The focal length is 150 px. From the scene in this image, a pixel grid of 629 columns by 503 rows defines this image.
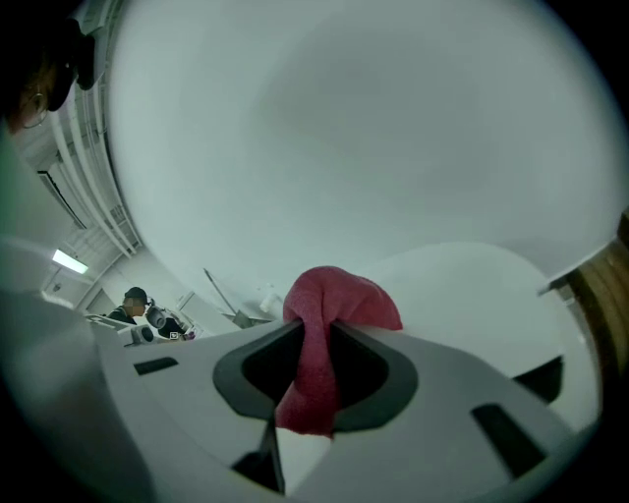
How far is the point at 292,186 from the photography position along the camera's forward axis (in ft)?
1.071

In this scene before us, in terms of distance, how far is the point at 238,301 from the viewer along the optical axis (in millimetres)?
1133

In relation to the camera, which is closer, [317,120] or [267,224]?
[317,120]

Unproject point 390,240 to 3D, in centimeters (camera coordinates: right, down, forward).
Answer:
(17.1, -2.1, 31.8)

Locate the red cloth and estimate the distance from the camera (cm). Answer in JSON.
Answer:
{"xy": [319, 353], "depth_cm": 9.5}

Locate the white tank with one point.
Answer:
(473, 286)

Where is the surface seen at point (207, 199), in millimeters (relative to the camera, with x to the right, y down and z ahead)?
(-401, -184, 465)

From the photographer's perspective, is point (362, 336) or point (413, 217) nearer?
point (362, 336)

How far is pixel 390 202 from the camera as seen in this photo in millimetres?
270

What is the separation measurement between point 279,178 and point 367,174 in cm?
19.6

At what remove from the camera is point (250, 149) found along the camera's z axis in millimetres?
297

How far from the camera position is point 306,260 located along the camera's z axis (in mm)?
474

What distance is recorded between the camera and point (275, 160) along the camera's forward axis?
298 mm

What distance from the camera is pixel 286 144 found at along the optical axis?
0.267m

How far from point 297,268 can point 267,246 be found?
13.0cm

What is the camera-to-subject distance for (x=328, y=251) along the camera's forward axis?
0.411 metres

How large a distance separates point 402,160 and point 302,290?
0.267 m

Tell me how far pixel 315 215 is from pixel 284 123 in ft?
0.701

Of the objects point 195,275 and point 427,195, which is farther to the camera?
point 195,275
